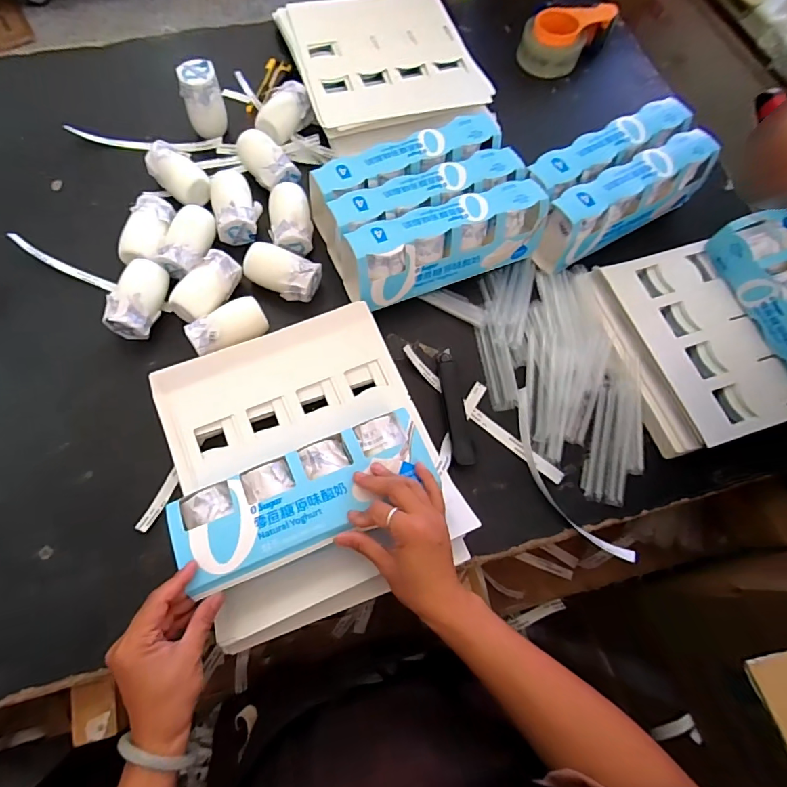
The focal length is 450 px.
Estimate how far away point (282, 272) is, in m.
0.591
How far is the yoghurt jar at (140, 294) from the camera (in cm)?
59.3
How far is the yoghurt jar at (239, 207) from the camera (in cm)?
64.9
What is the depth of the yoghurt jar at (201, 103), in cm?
69.0
